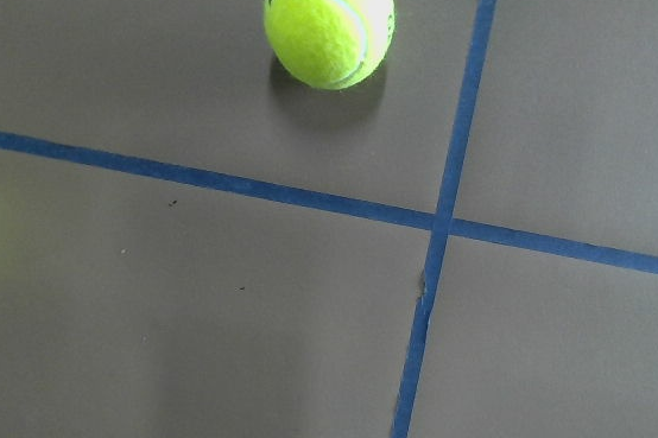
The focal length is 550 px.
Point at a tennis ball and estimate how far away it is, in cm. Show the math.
Position in the image: (329, 38)
Endpoints: (269, 40), (390, 40)
Apparent span = 390 - 269 = 121 px
Actual span ≈ 6.1 cm
Depth = focal length × actual span / apparent span = 550 × 6.1 / 121 = 27.7 cm
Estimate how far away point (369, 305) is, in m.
0.332
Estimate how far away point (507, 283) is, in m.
0.330
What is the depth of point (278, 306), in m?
0.333
